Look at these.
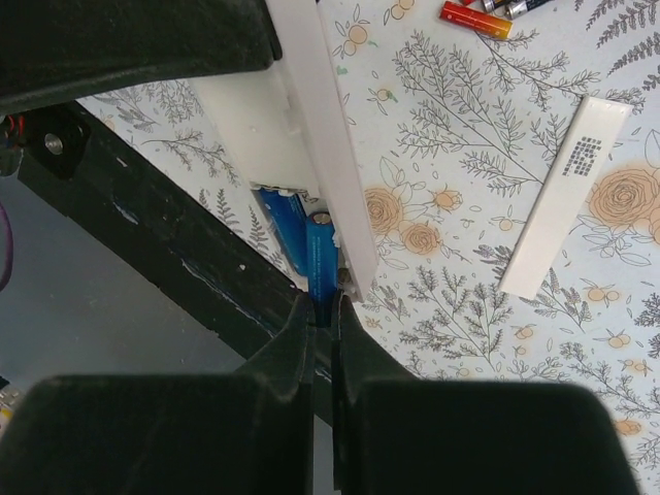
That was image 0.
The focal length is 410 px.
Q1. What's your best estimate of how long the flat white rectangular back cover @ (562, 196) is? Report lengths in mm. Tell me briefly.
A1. Around 149 millimeters, longest side.

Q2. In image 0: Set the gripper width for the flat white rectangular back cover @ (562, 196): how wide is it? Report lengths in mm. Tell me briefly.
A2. About 29 millimeters, judging by the image.

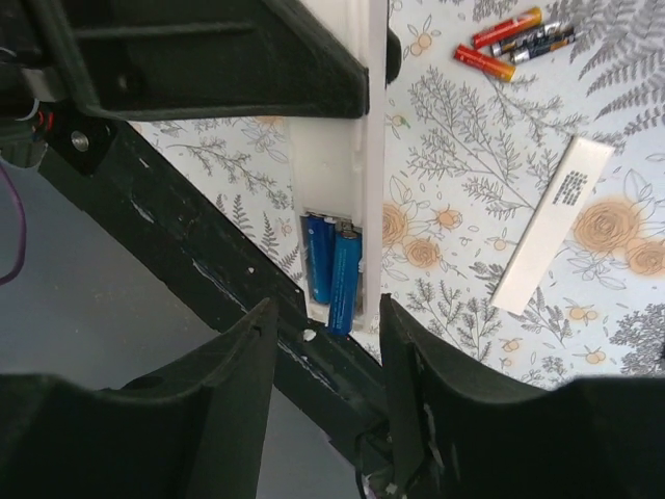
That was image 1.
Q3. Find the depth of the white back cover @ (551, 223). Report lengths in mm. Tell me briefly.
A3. 315 millimeters from the camera.

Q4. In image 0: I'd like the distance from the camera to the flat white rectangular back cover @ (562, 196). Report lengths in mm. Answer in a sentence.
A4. It's 279 millimeters away.

